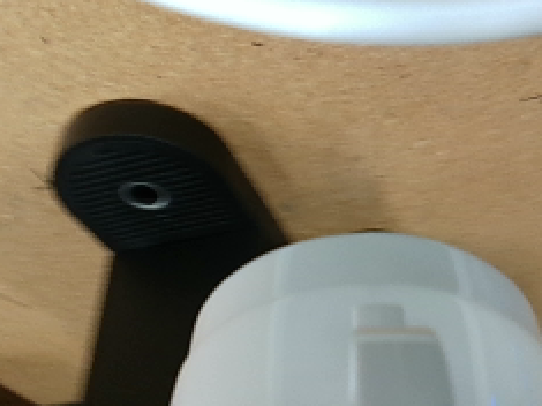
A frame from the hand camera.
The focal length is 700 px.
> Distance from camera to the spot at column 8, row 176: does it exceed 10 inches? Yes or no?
yes
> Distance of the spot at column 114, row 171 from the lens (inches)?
17.8 inches
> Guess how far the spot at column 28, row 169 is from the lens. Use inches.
19.8 inches
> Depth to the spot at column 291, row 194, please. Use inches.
19.9 inches
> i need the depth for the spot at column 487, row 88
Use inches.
16.3 inches
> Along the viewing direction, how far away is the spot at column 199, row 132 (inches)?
17.5 inches
